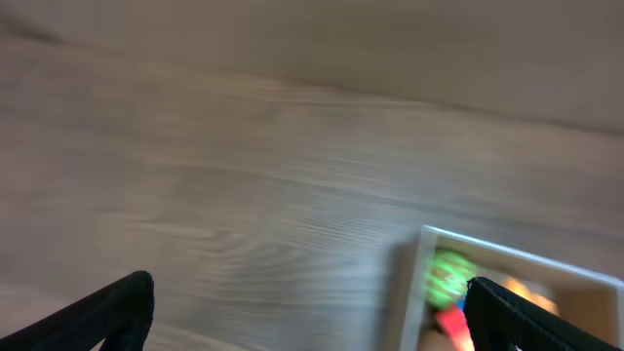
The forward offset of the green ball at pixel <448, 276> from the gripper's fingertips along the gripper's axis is 18.3 centimetres.
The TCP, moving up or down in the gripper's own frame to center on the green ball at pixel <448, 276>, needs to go 17.0 centimetres down.
